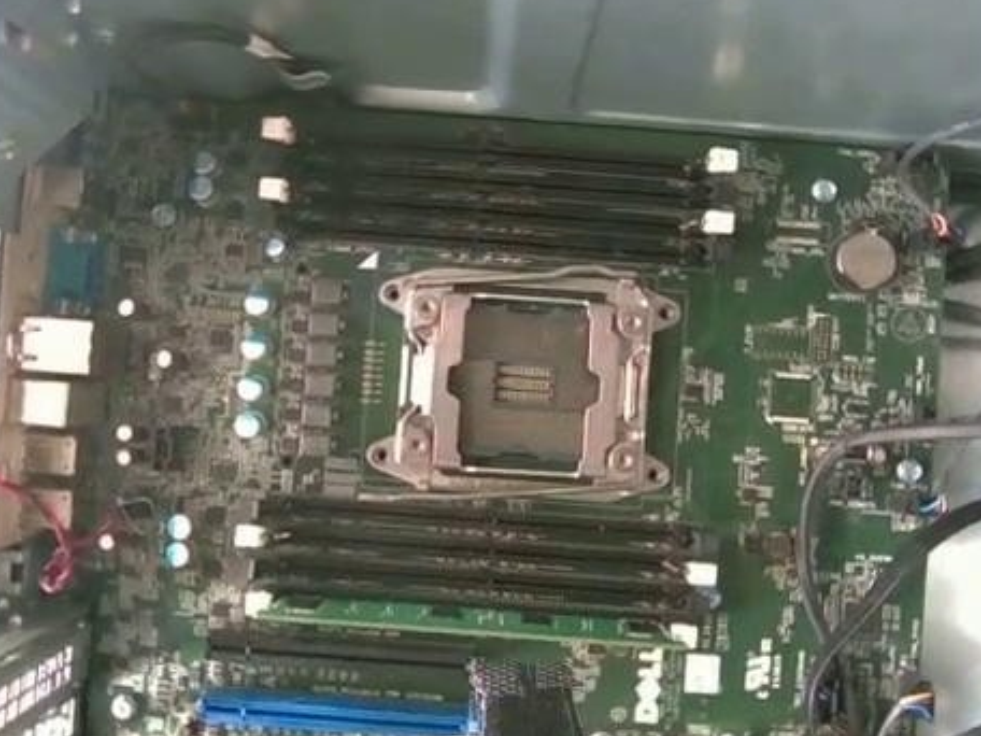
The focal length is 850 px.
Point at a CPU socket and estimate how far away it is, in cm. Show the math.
Location: (525, 364)
Edges: (404, 373), (646, 389)
Size in pixels = √((646 - 404)² + (389 - 373)²) = 243 px
Physical size ≈ 8.3 cm
Distance = focal length × physical size / size in pixels = 850 × 8.3 / 243 = 29.0 cm
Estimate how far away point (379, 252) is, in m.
0.298
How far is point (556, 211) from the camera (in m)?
0.295
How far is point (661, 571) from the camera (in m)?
0.288
